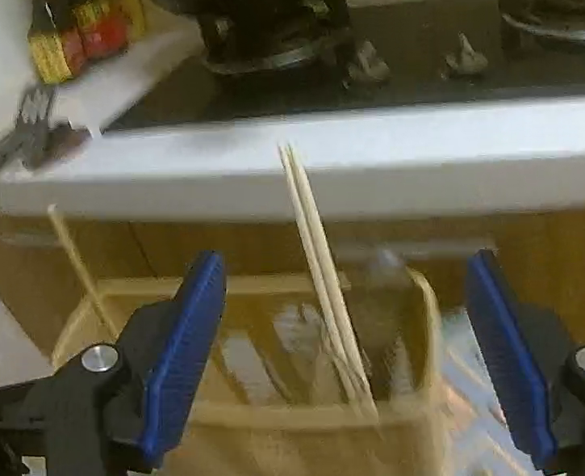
Q: how far between pixel (219, 103) and pixel (353, 195)
Give it in metres. Tell me briefly.
A: Pixel (219, 103) and pixel (353, 195) are 0.221 m apart.
Q: How far away does pixel (577, 226) sit from the point where this was shot? Give it in metres. Tell me briefly.
A: Pixel (577, 226) is at a depth of 0.370 m.
Q: Say the depth of pixel (219, 103). Give it in metres. Tell me briefly.
A: Along the camera's viewing axis, pixel (219, 103) is 0.531 m out.
Q: Give the 3D distance separating pixel (577, 226) and pixel (428, 0). Give it in metres. Tell me briefly.
A: A straight line from pixel (577, 226) to pixel (428, 0) would be 0.491 m long.
Q: Let me know the depth of pixel (535, 40). Give it in metres. Tell me briefly.
A: From where the picture was taken, pixel (535, 40) is about 0.481 m away.
